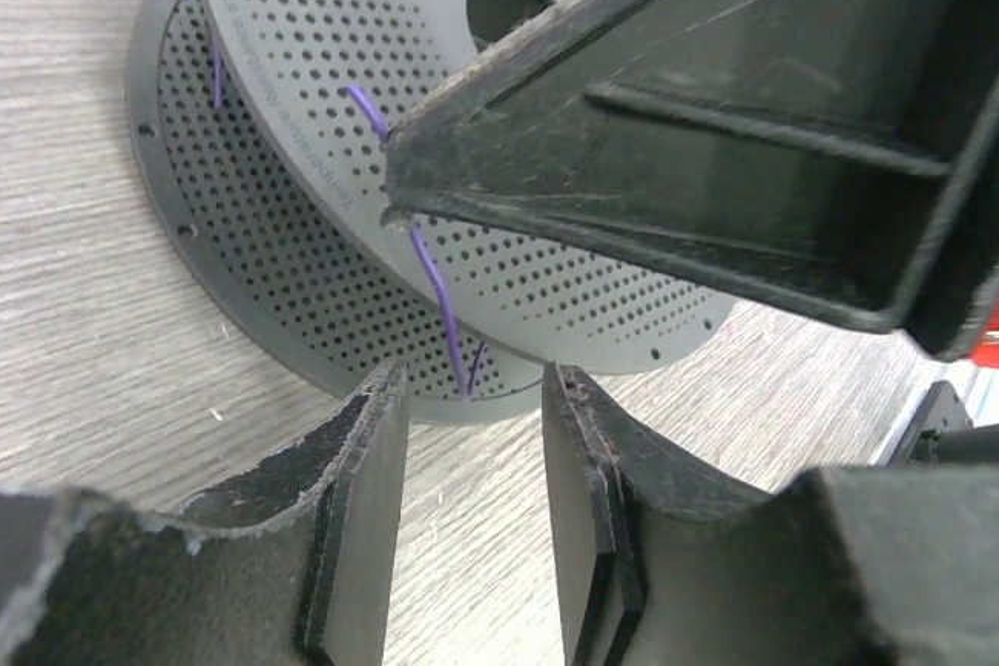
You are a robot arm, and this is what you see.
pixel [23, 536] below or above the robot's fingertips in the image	below
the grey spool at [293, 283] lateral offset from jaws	left 55 mm
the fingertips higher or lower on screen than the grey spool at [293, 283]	lower
